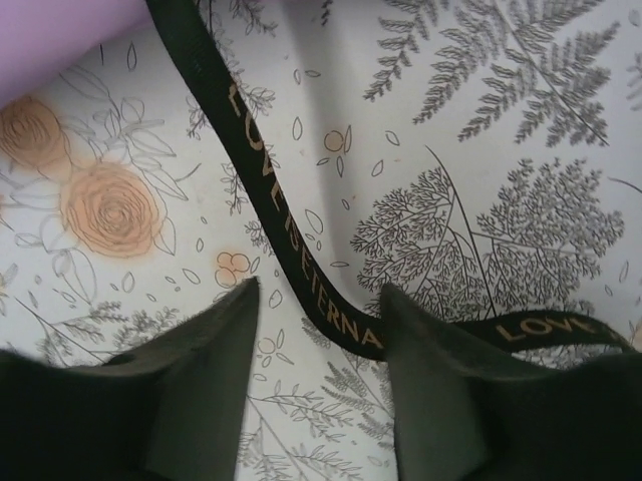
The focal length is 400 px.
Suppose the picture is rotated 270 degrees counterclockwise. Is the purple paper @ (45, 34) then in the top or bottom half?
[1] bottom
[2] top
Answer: [2]
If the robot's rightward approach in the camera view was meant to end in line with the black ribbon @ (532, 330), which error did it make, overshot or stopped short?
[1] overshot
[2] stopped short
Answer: [2]
